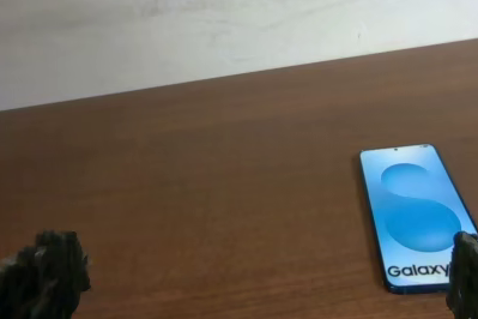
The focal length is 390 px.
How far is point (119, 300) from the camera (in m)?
0.294
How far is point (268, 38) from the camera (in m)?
0.610
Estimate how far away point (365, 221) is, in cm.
32.4
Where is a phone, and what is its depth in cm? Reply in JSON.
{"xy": [421, 214], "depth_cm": 31.3}
